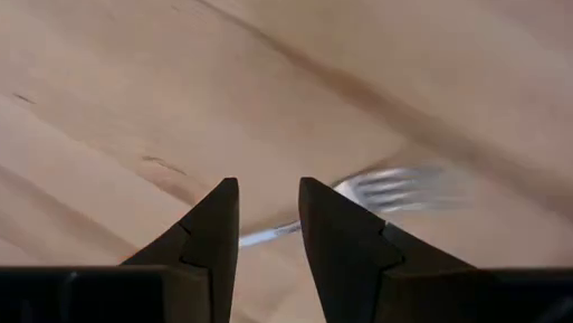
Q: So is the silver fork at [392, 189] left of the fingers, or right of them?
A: right
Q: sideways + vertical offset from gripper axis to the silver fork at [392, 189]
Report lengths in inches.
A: right by 2.2 in, then down by 0.9 in
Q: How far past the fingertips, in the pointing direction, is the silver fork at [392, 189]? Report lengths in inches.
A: 1.6 in
